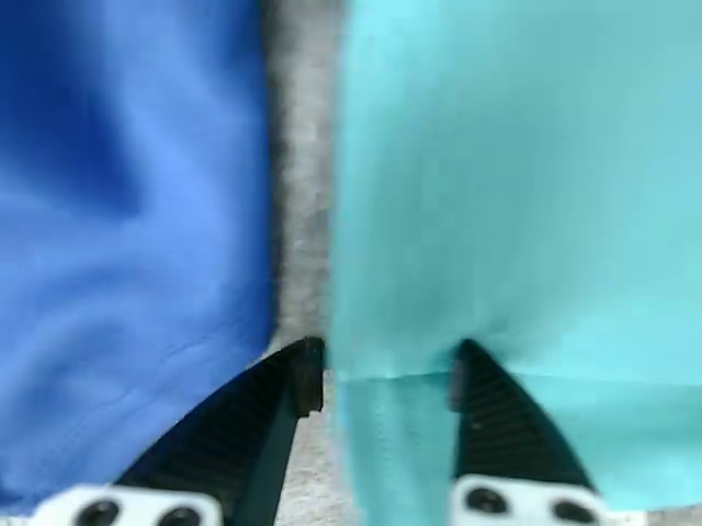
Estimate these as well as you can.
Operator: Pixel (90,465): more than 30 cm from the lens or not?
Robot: No.
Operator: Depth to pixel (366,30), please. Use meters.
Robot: Approximately 0.075 m.
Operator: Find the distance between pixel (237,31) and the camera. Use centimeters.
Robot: Approximately 6.9 cm.
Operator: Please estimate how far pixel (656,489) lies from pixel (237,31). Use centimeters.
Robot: Approximately 13.7 cm.
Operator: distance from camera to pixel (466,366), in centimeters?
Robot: Approximately 11.0 cm.
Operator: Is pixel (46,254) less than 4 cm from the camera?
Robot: No.
